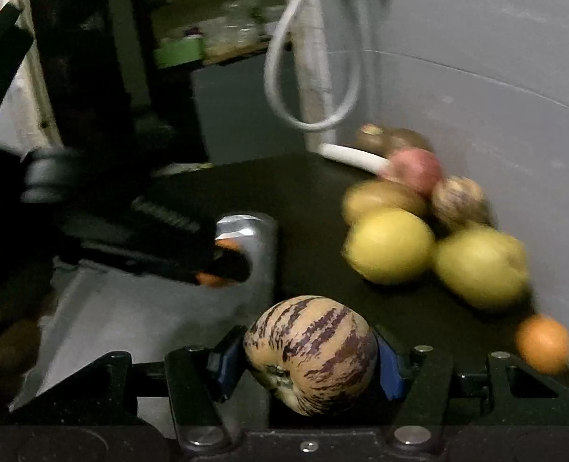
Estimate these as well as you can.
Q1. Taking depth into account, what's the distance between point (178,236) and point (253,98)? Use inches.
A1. 41.5 in

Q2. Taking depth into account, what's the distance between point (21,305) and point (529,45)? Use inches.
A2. 12.5 in

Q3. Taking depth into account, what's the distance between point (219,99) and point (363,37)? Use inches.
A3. 23.3 in

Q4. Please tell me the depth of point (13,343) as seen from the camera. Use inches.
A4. 4.1 in

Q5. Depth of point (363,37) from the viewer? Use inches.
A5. 24.6 in

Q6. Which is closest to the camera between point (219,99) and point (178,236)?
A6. Point (178,236)

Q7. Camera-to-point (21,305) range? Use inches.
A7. 4.6 in

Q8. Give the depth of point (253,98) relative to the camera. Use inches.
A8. 42.7 in

